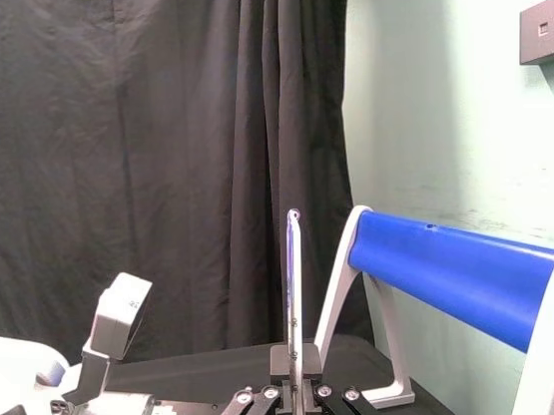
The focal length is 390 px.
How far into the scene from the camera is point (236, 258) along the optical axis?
3.429 feet

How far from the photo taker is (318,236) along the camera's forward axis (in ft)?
3.178

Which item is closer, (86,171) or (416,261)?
(416,261)

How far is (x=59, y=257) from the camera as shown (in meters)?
1.242

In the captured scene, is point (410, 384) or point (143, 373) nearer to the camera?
point (410, 384)

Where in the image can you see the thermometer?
[292,289]

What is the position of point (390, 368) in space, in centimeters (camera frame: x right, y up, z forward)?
(18.3, -25.9, 62.6)

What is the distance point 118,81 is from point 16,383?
104.9cm

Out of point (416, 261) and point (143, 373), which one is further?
point (143, 373)

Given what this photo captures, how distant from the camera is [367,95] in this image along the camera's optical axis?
121.8 centimetres

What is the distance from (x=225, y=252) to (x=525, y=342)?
36.45 inches

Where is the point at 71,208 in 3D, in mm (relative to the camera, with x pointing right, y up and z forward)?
(-650, -5, 1225)

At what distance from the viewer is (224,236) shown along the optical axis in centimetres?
112.5

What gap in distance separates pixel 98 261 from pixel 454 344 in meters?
1.040

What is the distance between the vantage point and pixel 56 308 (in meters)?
1.255

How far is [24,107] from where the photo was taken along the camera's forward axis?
1214 mm

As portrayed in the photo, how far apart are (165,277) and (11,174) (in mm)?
600

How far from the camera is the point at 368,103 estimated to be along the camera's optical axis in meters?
1.215
